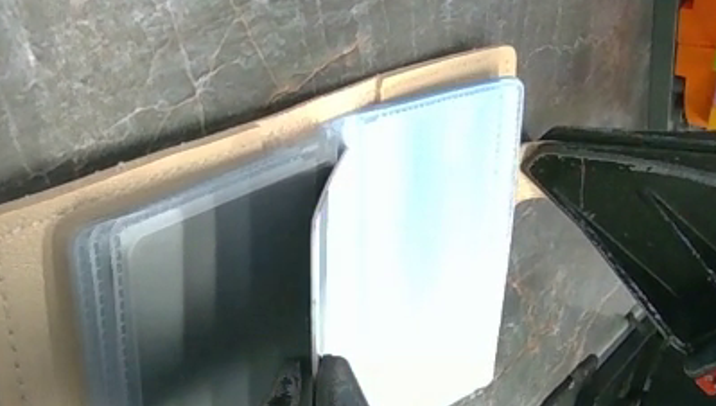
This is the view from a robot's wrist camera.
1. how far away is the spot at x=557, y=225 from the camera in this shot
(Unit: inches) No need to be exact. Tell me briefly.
Along the camera's viewing axis, the spot at x=557, y=225 is 12 in out.
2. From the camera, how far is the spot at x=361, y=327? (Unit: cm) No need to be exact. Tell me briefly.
The z-distance from the camera to the spot at x=361, y=327 is 18 cm.
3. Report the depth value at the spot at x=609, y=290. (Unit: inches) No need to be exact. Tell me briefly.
The spot at x=609, y=290 appears at a camera distance of 16 in.
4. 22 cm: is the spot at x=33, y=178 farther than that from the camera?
No
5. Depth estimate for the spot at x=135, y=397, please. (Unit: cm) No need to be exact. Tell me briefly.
Along the camera's viewing axis, the spot at x=135, y=397 is 13 cm out.
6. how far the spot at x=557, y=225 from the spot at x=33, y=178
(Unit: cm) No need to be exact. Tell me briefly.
Measured in 3D, the distance from the spot at x=557, y=225 to the spot at x=33, y=178 is 23 cm.
